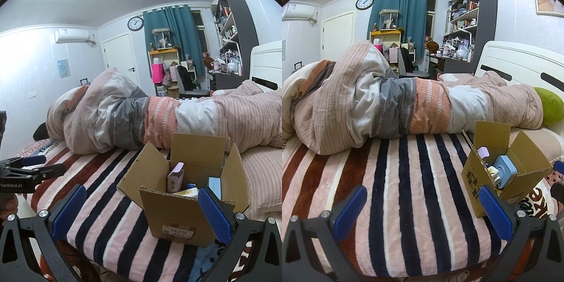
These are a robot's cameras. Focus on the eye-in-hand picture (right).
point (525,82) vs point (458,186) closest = point (458,186)
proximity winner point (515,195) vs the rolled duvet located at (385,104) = point (515,195)
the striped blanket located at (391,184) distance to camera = 34 cm
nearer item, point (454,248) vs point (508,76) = point (454,248)
